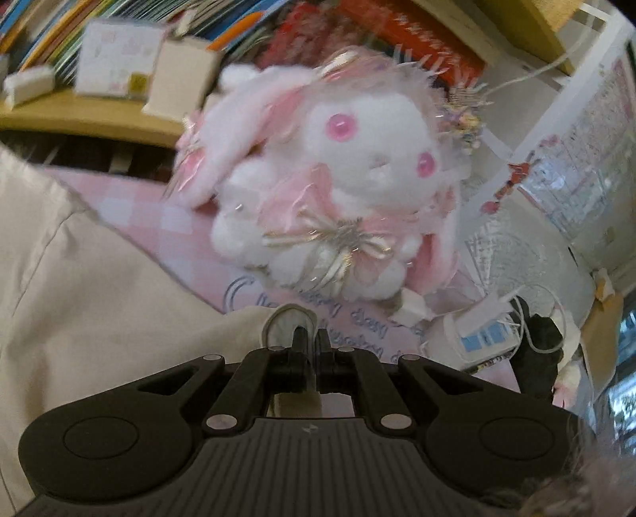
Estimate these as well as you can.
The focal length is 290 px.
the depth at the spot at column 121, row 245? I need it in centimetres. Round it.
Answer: roughly 17 cm
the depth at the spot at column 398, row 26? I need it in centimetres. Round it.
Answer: roughly 25 cm
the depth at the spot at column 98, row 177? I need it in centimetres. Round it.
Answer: roughly 20 cm
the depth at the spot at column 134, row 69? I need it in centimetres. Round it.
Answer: roughly 21 cm
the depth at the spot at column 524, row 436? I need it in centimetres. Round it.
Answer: roughly 4 cm
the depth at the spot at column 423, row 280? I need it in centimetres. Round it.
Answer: roughly 25 cm
